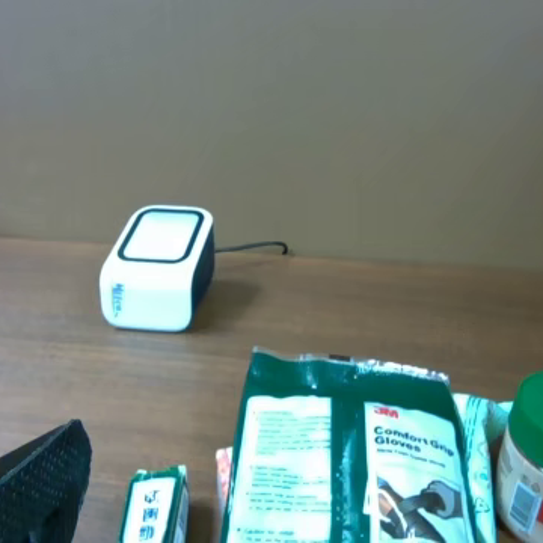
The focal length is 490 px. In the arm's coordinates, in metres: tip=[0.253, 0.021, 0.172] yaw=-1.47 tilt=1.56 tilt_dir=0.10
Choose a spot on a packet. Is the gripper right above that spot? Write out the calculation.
Packet: at (349, 472)
Where the gripper would land: below the image
Error right in the image ≈ 0.016 m
Error up in the image ≈ 0.116 m
Image right, in the arm's axes = (cos(yaw), sin(yaw)) = (cos(-1.47), sin(-1.47)) = (0.101, -0.995)
Image up, in the arm's axes = (-sin(yaw), cos(yaw)) = (0.995, 0.101)
Move = error right · image right + error up · image up = 0.016 · (0.101, -0.995) + 0.116 · (0.995, 0.101) = (0.117, -0.004) m
Target = tip + move = (0.253, 0.021) + (0.117, -0.004) = (0.370, 0.017) m
Length of the move = √(0.117² + (-0.004)²) = 0.117 m
Lined up (within 0.02 m)? 0.117 ≥ 0.02, so no
